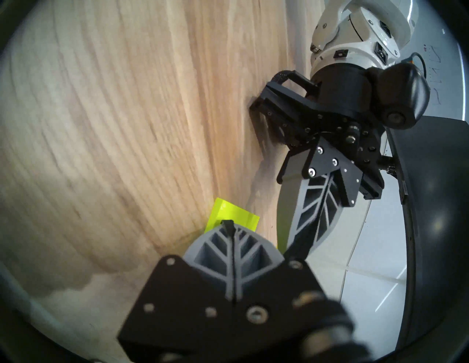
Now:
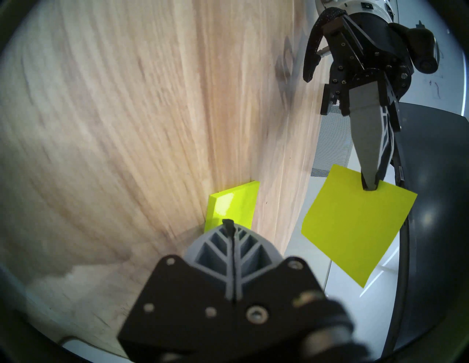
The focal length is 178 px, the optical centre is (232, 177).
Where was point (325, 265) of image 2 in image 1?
[338, 282]
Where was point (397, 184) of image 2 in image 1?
[402, 199]
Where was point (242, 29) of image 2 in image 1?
[239, 76]
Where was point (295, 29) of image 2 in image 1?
[290, 61]
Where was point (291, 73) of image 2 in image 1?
hidden
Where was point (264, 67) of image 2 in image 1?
hidden
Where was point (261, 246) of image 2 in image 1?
on the gripper
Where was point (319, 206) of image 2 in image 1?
hidden
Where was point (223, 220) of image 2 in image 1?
on the gripper
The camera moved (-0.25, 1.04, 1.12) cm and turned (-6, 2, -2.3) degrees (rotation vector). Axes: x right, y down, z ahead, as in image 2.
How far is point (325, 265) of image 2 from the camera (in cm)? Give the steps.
Same point in image 1: (338, 282)
Lens distortion: too large to triangulate
Estimated depth ~ 227.7 cm
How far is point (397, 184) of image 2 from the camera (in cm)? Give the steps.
Same point in image 1: (402, 199)
Lens distortion: too large to triangulate
Estimated depth ~ 30.9 cm
